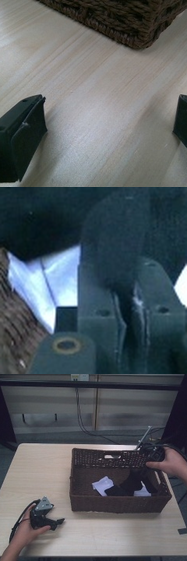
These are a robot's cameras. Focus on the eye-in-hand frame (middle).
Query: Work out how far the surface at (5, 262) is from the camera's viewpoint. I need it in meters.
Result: 0.263
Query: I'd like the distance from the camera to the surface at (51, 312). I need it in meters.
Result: 0.238
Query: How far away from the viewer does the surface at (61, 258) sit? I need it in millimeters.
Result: 236
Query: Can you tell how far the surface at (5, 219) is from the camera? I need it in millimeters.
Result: 205
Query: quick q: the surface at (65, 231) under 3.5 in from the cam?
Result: No.
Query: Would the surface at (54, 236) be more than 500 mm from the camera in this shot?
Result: No.
